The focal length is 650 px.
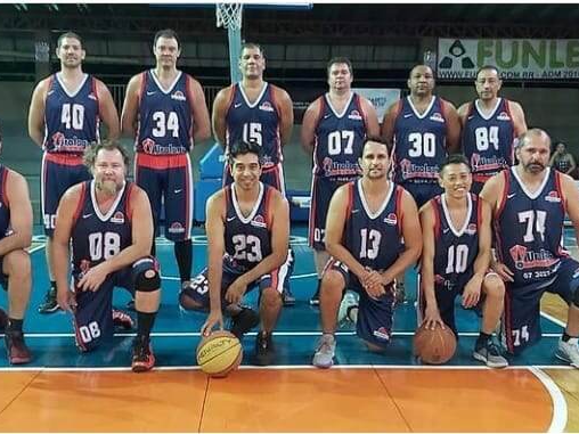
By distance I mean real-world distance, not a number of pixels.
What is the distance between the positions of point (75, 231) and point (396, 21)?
14063 millimetres

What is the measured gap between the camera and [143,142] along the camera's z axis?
15.2 feet

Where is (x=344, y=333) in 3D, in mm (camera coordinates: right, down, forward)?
(366, 771, 4322)

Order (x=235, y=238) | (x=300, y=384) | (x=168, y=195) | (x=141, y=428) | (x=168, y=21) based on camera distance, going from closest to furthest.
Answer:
(x=141, y=428) < (x=300, y=384) < (x=235, y=238) < (x=168, y=195) < (x=168, y=21)

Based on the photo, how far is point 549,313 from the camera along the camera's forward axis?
501 cm

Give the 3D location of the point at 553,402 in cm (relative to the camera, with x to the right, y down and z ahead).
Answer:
(123, 87, 304)

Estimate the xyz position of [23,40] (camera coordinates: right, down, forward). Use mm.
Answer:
(-7263, -4821, 17743)

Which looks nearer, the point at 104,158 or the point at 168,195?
the point at 104,158

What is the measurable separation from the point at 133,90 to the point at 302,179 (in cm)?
1249

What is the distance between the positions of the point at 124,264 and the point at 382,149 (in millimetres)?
1598

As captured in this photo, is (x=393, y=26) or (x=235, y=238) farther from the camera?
(x=393, y=26)

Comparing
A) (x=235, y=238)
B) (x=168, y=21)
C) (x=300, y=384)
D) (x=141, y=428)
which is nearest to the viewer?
(x=141, y=428)

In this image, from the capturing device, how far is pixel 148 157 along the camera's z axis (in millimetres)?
4635

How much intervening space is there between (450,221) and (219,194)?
1.36 meters

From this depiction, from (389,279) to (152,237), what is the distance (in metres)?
1.38

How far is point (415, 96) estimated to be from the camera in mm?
4821

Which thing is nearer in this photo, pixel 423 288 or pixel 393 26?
pixel 423 288

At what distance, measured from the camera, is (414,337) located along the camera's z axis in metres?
3.83

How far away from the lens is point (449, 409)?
294 centimetres

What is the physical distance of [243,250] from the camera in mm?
3878

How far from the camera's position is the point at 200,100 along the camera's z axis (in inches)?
185

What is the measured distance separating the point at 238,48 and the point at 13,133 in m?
11.3

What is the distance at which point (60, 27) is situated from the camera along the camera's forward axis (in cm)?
1669
